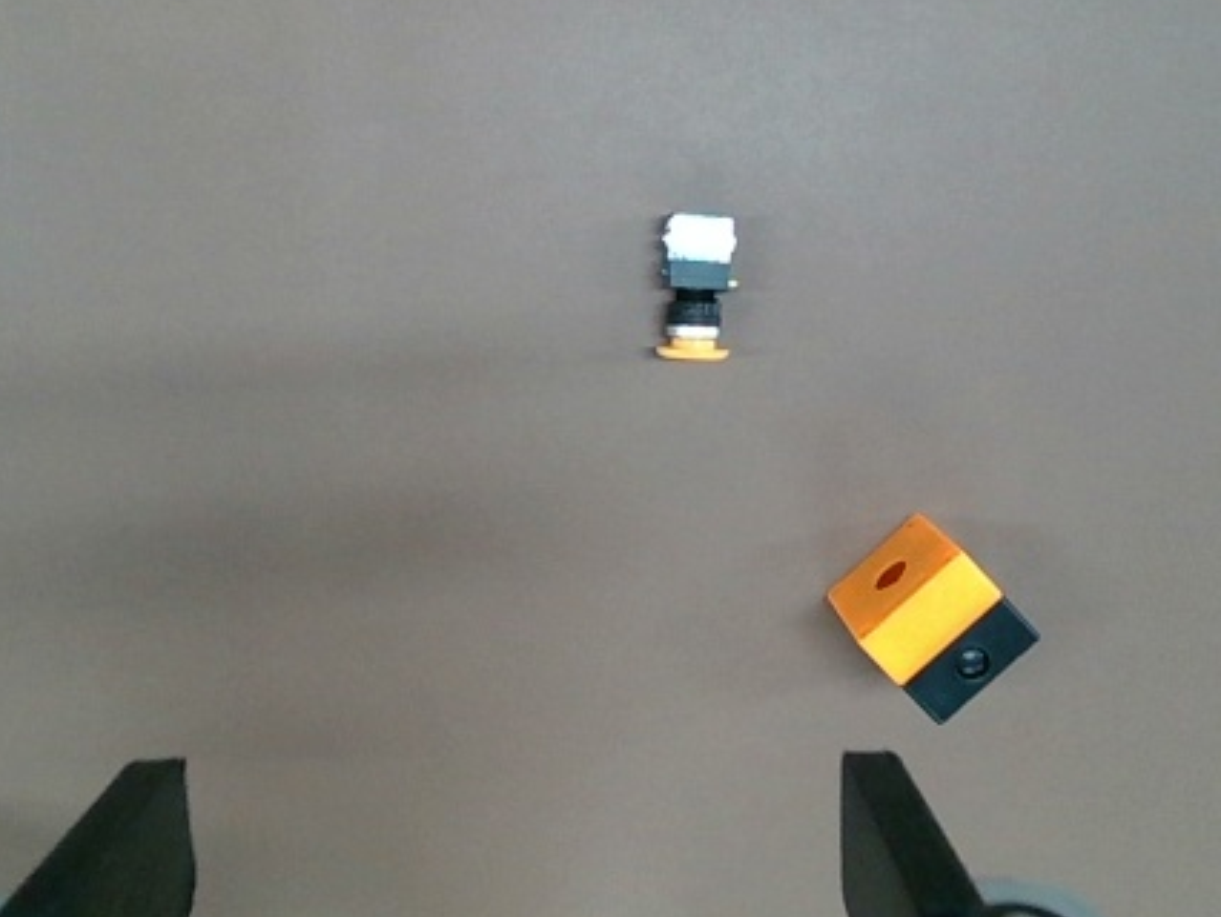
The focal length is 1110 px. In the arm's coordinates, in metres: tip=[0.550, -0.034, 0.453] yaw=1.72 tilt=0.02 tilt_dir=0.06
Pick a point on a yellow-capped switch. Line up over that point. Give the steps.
Yellow-capped switch: pixel (921, 608)
Going straight down, the gripper lands at: (562, 369)
Offset right in the picture: about 0.182 m
Offset up in the picture: about -0.116 m
Picture right, in the arm's axes = (cos(yaw), sin(yaw)) = (cos(1.72), sin(1.72)) = (-0.149, 0.989)
Picture up, in the arm's axes = (-sin(yaw), cos(yaw)) = (-0.989, -0.149)
Move = offset right * picture right + offset up * picture up = 0.182 * (-0.149, 0.989) + (-0.116) * (-0.989, -0.149) = (0.088, 0.197) m
Goal = tip + move = (0.550, -0.034) + (0.088, 0.197) = (0.638, 0.163) m
Distance to move = sqrt(0.088^2 + 0.197^2) = 0.216 m
Already lined up (within 0.02 m)? 0.216 >= 0.02, so no
